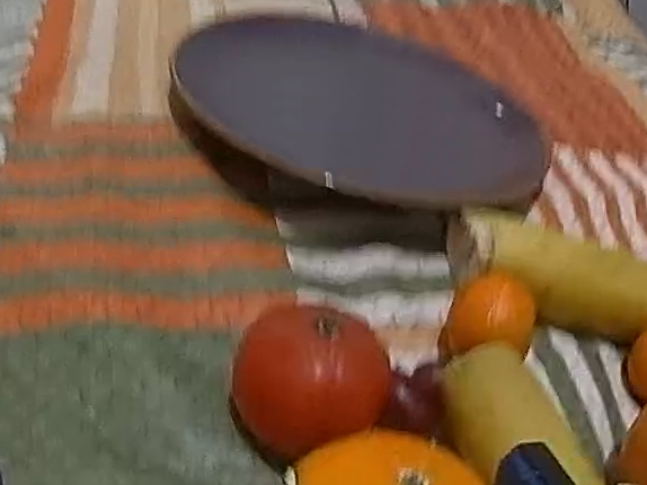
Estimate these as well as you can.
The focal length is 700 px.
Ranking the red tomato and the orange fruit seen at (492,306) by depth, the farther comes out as the orange fruit.
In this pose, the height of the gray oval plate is 1.9 cm.
